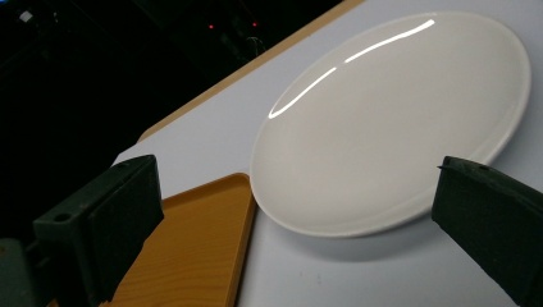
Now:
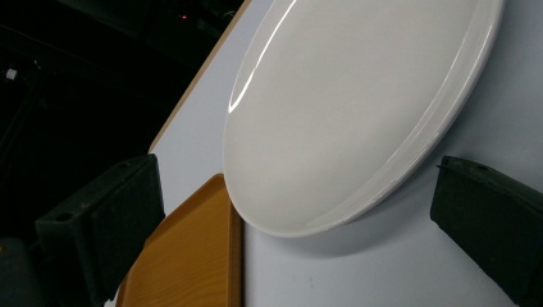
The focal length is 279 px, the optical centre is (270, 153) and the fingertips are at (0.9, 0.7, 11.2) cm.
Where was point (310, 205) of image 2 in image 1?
[335, 214]
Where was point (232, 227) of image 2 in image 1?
[247, 220]
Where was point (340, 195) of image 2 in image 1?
[365, 212]
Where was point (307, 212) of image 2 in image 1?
[333, 219]
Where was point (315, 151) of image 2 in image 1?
[346, 174]
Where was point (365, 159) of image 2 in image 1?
[394, 190]
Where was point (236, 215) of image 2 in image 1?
[252, 211]
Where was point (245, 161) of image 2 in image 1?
[273, 167]
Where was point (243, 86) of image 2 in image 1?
[285, 104]
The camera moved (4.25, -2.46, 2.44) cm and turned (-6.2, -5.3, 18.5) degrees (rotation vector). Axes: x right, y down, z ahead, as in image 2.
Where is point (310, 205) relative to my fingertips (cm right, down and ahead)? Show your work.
In image 1: (335, 214)
Lens distortion: small
Corrected for the turn = (335, 214) rotated by (6.2, 5.3, -18.5) degrees = (373, 157)
Shift in x = 373 - 310 = 63 px
Pixels from centre = 373 - 270 = 103 px
Depth = (focal length * move right - pixels from centre * move ahead) / shift = (279 * 4.25 - 103 * 2.44) / 63 = (1185.75 - 251.32) / 63 = 934.43 / 63 = 14.8 cm
Right of the camera = (x - centre x) * depth / focal length = (310 - 270) * 14.8 / 279 = 2.1 cm
Down from the camera = (y - centre y) * depth / focal length = (205 - 153) * 14.8 / 279 = 2.8 cm
From the fingertips = (right, down, depth) - fingertips = (2.1, 2.8, 14.8) - (0.9, 0.7, 11.2) = (1.2, 2.1, 3.6) cm
Is that point where the fingertips would close? no
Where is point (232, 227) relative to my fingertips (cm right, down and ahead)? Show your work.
In image 1: (247, 220)
Lens distortion: small
Corrected for the turn = (247, 220) rotated by (6.2, 5.3, -18.5) degrees = (290, 189)
Shift in x = 290 - 232 = 58 px
Pixels from centre = 290 - 270 = 20 px
Depth = (focal length * move right - pixels from centre * move ahead) / shift = (279 * 4.25 - 20 * 2.44) / 58 = (1185.75 - 48.8) / 58 = 1136.95 / 58 = 19.6 cm
Right of the camera = (x - centre x) * depth / focal length = (232 - 270) * 19.6 / 279 = -2.7 cm
Down from the camera = (y - centre y) * depth / focal length = (227 - 153) * 19.6 / 279 = 5.2 cm
From the fingertips = (right, down, depth) - fingertips = (-2.7, 5.2, 19.6) - (0.9, 0.7, 11.2) = (-3.6, 4.5, 8.4) cm
Is that point where the fingertips would close? no
